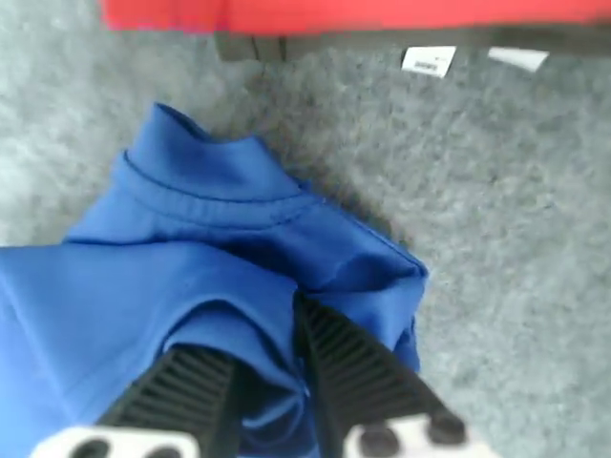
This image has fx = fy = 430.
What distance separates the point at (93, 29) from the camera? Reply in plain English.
Looking through the camera, the point at (93, 29) is about 96 millimeters away.
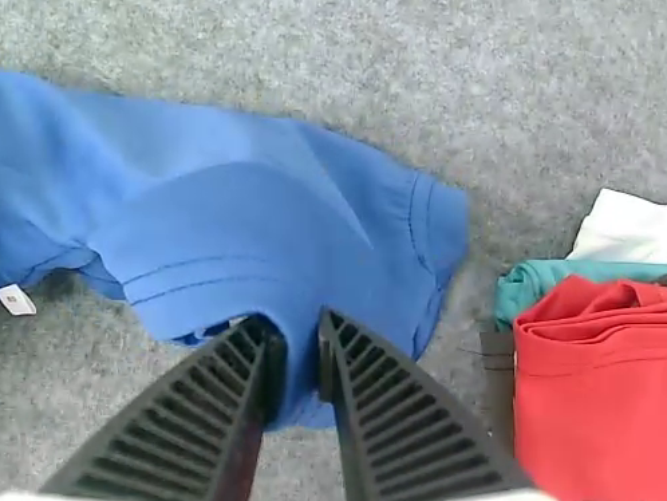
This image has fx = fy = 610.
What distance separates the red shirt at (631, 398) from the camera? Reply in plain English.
Looking through the camera, the red shirt at (631, 398) is about 261 millimeters away.
